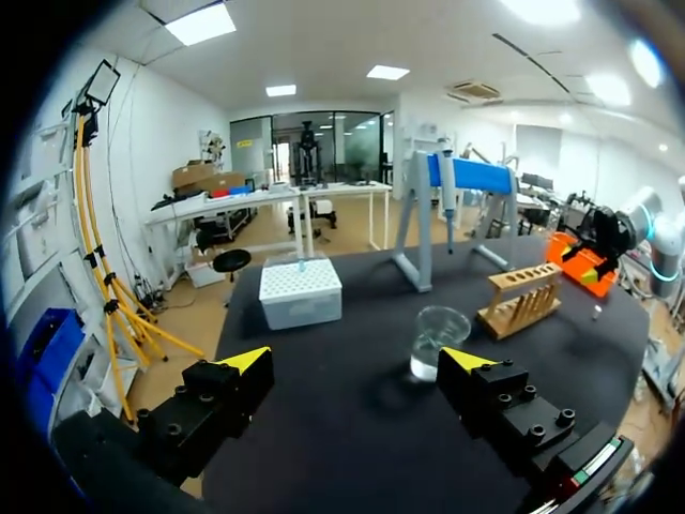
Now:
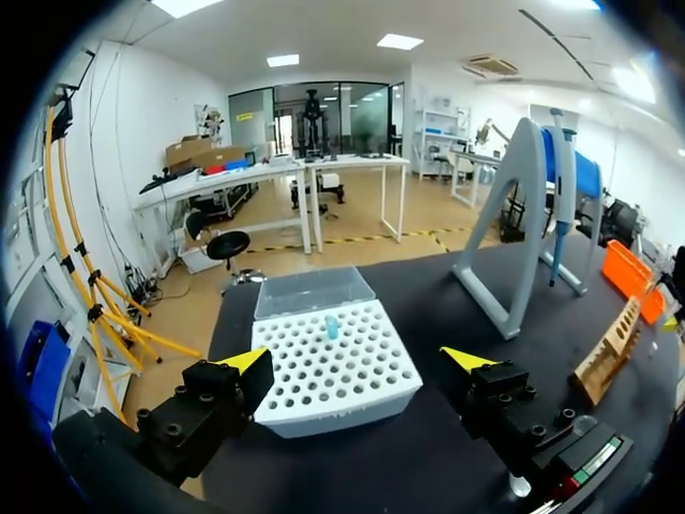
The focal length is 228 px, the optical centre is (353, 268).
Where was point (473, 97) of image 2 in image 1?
[459, 123]
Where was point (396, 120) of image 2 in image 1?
[387, 148]
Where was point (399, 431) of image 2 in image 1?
[336, 327]
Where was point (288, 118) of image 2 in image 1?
[285, 146]
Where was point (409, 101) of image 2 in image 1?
[398, 129]
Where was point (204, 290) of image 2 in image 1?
[208, 302]
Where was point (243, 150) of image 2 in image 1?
[243, 176]
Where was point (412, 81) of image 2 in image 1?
[401, 110]
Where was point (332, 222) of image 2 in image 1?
[325, 245]
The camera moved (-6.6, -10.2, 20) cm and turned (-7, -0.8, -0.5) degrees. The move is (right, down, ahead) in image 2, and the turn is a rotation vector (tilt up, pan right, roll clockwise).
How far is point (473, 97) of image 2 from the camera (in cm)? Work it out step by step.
Same point in image 1: (459, 123)
Lens distortion: too large to triangulate
Estimated depth ≈ 346.9 cm
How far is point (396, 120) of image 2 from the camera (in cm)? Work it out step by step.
Same point in image 1: (387, 148)
Lens distortion: too large to triangulate
Estimated depth ≈ 483.8 cm
